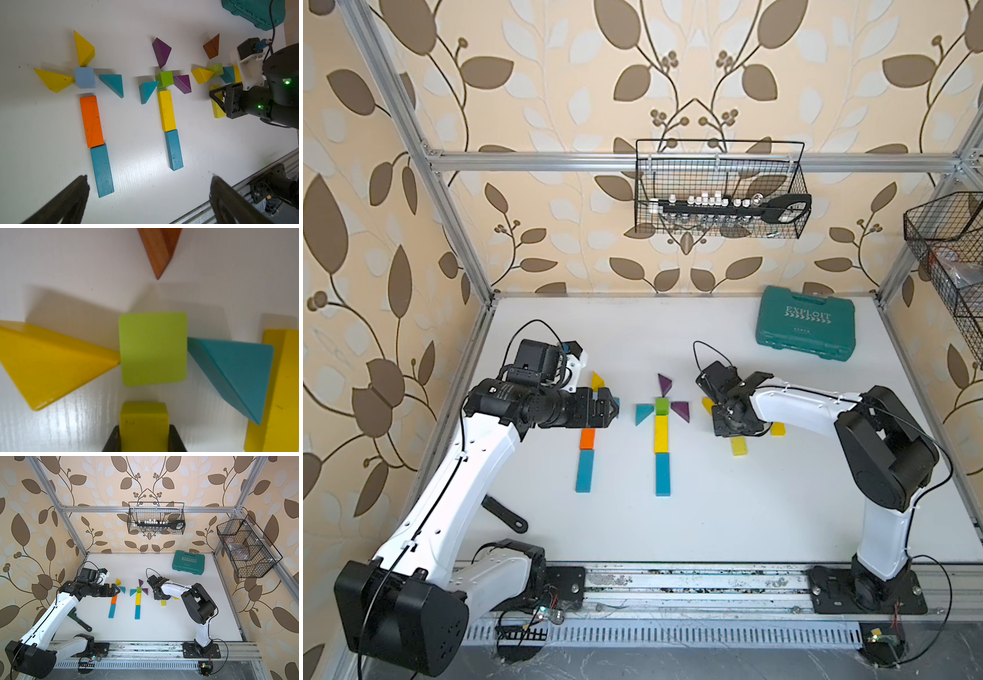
Input: For a student exercise: find the displacement, in the gripper frame, from the fingertips to the brown wedge at x=158, y=248. Give it in centimeters.
Output: That's 0.7 centimeters right, 10.0 centimeters up and 2.8 centimeters forward.
Input: For a student exercise: find the displacement, in the gripper frame, from the fingertips to the green cube at x=152, y=348. Give it in centimeters.
Output: That's 0.4 centimeters right, 5.9 centimeters up and 0.0 centimeters forward.
Input: For a student exercise: find the displacement, in the gripper frame, from the fingertips to the yellow wedge at x=50, y=362. Give it in centimeters.
Output: That's 4.3 centimeters left, 5.5 centimeters up and 0.6 centimeters back.
Input: For a student exercise: find the displacement, in the gripper frame, from the fingertips to the teal wedge at x=238, y=370. Give it in centimeters.
Output: That's 5.0 centimeters right, 4.6 centimeters up and 0.2 centimeters forward.
